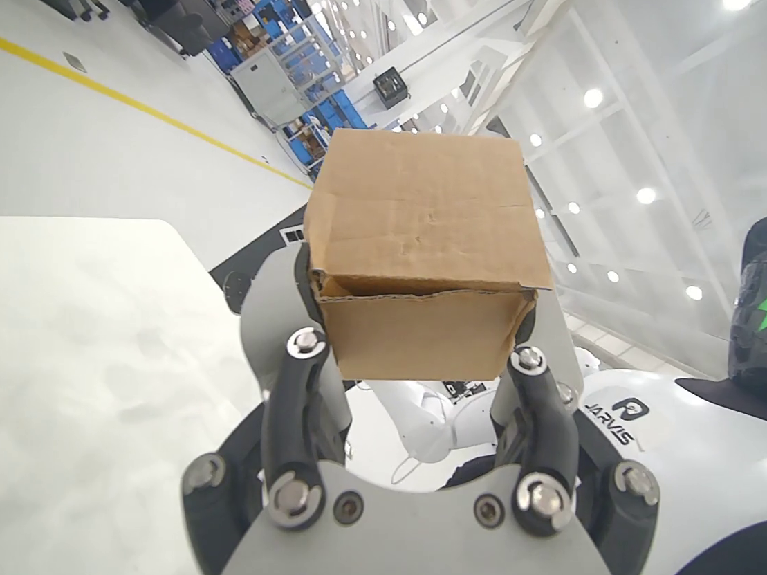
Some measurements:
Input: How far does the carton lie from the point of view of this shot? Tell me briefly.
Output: The carton lies at roughly 4.2 in from the camera.
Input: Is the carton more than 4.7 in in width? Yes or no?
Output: No
